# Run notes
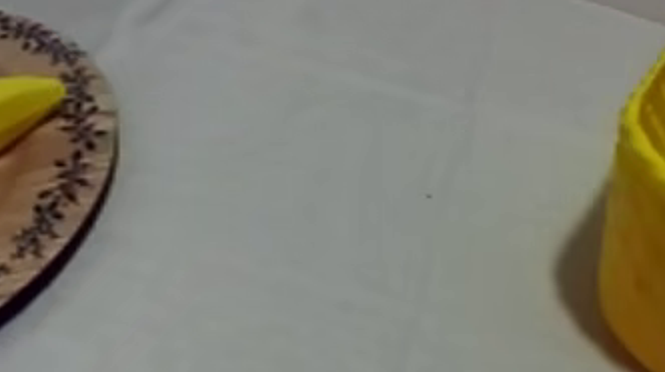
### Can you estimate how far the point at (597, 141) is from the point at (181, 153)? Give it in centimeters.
Just about 24.9 centimetres.

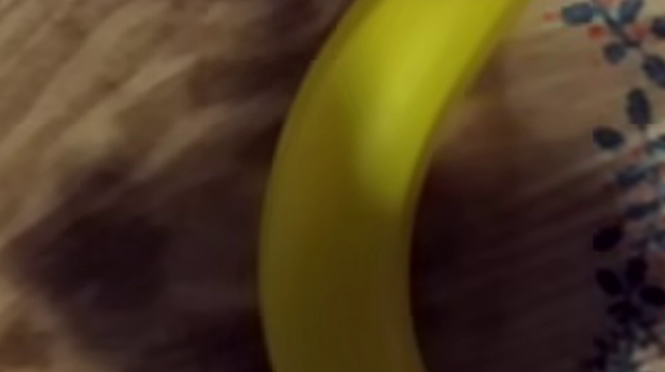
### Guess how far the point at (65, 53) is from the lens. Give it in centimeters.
Roughly 18.7 centimetres from the viewpoint.

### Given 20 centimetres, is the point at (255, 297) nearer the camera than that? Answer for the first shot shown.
no

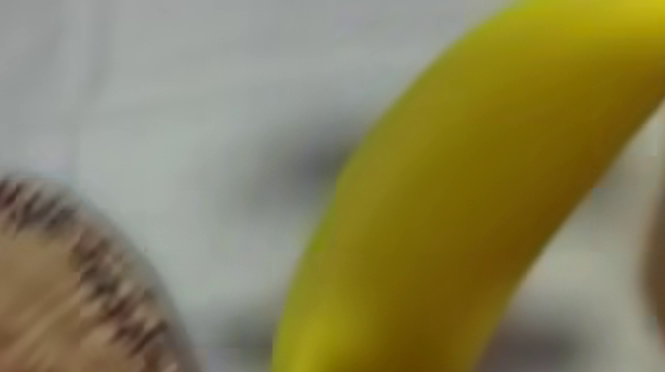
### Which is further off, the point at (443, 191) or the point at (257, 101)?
The point at (257, 101), I'd say.

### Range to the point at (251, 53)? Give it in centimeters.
Depth: 40.7 centimetres.

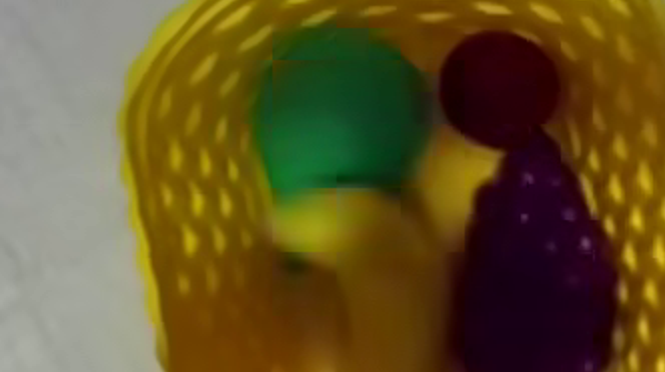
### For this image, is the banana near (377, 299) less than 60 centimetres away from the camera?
yes

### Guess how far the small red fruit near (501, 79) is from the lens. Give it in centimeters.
The small red fruit near (501, 79) sits about 29.7 centimetres away.

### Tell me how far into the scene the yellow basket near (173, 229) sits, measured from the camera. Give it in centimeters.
Close to 24.5 centimetres.

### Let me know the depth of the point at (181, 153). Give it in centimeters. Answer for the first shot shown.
Close to 40.8 centimetres.

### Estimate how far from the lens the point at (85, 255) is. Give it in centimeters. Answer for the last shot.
The depth is 34.5 centimetres.

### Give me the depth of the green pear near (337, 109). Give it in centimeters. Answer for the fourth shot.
I'd estimate 27.8 centimetres.

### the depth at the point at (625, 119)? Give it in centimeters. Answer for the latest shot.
Estimated at 27.1 centimetres.

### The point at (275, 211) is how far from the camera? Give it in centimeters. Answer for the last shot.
Approximately 29.1 centimetres.

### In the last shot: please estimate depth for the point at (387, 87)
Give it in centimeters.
About 28.1 centimetres.

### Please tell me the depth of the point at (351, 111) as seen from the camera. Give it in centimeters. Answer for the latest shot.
27.7 centimetres from the camera.

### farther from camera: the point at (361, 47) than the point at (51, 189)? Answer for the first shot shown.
yes

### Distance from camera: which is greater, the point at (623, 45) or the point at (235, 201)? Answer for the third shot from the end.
My answer is the point at (235, 201).

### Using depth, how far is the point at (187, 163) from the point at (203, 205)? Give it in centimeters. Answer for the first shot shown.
I get 3.4 centimetres.

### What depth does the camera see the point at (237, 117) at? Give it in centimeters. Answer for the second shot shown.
It's about 18.4 centimetres away.

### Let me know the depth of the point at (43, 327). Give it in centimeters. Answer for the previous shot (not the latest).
Roughly 39.8 centimetres.

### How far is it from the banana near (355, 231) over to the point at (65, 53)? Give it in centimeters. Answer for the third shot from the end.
About 9.2 centimetres.

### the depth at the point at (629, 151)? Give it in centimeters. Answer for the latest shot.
Maybe 27.3 centimetres.

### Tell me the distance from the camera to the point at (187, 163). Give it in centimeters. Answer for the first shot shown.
Looks like 40.3 centimetres.

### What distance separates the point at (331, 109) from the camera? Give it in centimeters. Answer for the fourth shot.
About 27.8 centimetres.

